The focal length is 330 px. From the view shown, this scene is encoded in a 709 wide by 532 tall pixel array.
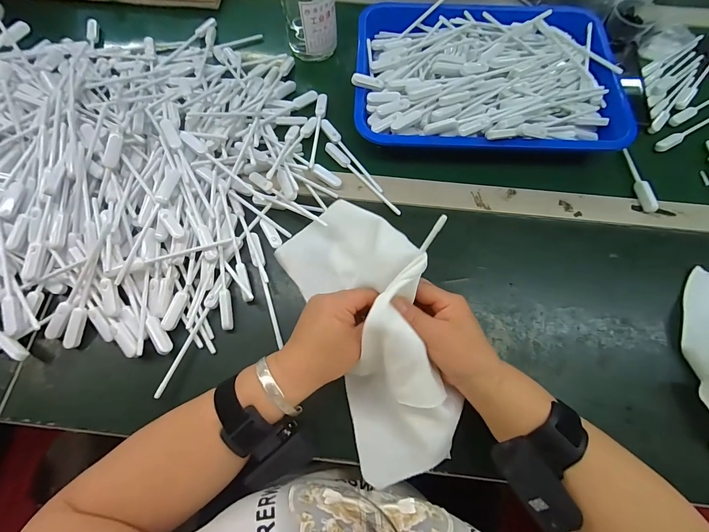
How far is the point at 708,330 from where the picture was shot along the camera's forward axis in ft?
1.16

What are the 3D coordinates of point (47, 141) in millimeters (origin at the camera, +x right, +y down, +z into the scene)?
(-372, -152, 392)

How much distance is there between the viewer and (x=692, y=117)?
0.47 m

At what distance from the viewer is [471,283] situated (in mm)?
386

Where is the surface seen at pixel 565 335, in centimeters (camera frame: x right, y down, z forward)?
(24.0, 7.8, 37.2)

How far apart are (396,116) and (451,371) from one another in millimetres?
318

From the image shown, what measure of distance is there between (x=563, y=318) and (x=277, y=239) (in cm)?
34.8

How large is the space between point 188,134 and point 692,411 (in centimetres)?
64.1

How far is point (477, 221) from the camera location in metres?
0.41

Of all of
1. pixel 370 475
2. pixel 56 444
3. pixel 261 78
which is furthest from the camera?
pixel 56 444

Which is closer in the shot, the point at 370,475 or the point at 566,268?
the point at 370,475

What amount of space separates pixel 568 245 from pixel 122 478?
0.52m

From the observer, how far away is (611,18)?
20.43 inches

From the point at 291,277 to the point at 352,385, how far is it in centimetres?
13.8

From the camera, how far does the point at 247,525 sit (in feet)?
0.80

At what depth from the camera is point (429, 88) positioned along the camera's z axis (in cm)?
41.9

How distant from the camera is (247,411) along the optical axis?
0.919ft

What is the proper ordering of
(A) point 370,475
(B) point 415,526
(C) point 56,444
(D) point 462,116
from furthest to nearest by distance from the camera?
(C) point 56,444 → (D) point 462,116 → (A) point 370,475 → (B) point 415,526

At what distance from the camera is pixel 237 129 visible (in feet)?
1.42

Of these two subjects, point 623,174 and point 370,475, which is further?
point 623,174

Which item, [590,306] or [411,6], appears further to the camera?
[411,6]

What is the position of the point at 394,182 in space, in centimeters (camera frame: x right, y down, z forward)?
(5.4, -11.3, 43.7)

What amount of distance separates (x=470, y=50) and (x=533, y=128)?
172 millimetres
